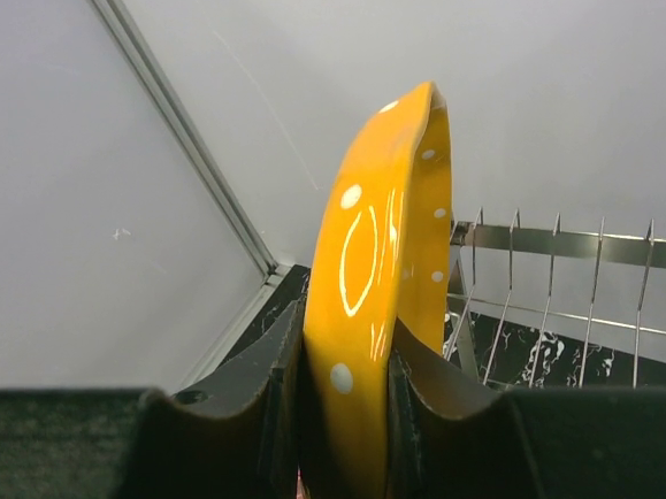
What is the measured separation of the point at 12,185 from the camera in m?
0.587

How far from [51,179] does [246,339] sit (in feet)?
1.363

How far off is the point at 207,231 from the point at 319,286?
2.572ft

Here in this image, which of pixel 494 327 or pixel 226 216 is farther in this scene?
pixel 226 216

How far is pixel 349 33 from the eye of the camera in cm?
47.1

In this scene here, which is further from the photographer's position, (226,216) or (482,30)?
(226,216)

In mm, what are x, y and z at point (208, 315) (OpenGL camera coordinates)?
(-247, -132, -901)

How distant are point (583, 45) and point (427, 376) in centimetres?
38.6

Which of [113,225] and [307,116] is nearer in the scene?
[307,116]

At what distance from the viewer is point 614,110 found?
38.6 centimetres

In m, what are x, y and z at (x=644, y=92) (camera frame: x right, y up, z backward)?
(0.257, 0.130, -0.363)

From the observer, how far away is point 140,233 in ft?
2.449

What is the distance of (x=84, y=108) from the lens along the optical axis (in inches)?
25.11

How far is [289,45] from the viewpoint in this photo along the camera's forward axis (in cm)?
52.3

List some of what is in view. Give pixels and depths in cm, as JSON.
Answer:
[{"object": "dotted orange glazed plate", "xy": [380, 293], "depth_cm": 9.8}]

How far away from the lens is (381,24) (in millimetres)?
444

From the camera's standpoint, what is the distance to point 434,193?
0.618ft

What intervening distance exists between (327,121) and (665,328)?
0.501 meters
